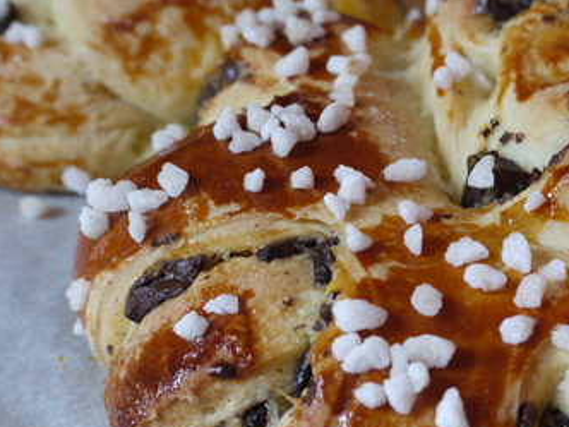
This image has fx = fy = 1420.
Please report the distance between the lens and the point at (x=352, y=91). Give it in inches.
10.3in.
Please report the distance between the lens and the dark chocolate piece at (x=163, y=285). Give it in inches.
9.3in.
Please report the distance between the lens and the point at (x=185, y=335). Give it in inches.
8.9in.
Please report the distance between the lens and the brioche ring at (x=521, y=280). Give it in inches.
9.0in.
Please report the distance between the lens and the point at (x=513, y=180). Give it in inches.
9.7in.
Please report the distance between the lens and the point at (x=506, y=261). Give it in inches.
9.1in.
